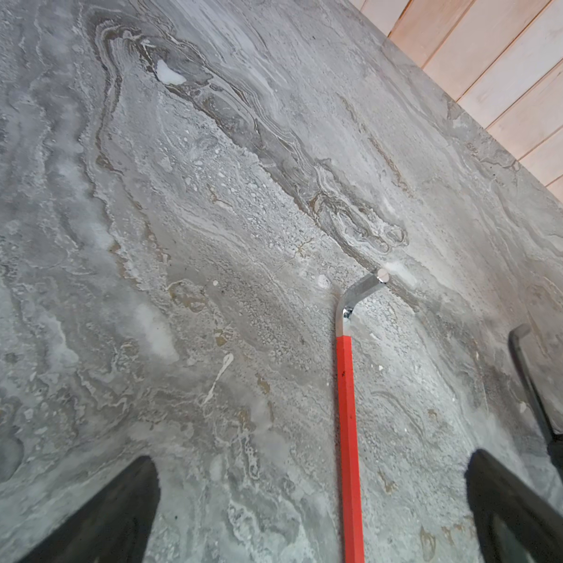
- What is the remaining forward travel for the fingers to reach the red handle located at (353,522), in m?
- Approx. 0.039 m.
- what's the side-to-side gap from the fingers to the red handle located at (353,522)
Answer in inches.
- I'd say 0.9 in to the right.
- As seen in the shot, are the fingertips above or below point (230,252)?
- In the shot, the fingertips are below point (230,252).
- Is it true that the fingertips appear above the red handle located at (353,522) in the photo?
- Yes.
